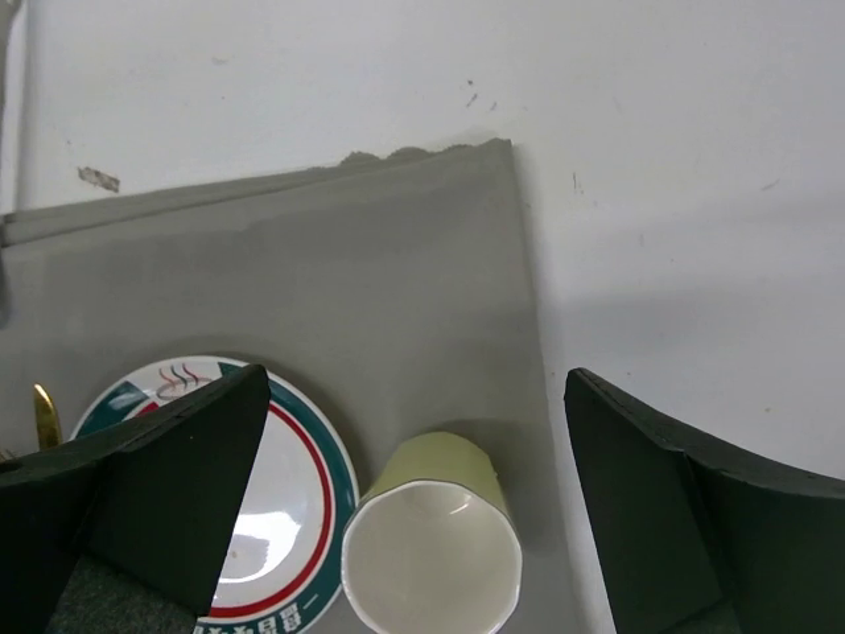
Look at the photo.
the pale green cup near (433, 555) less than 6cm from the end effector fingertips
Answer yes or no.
No
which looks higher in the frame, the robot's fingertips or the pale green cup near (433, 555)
The robot's fingertips
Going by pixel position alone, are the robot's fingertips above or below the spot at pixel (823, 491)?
Above
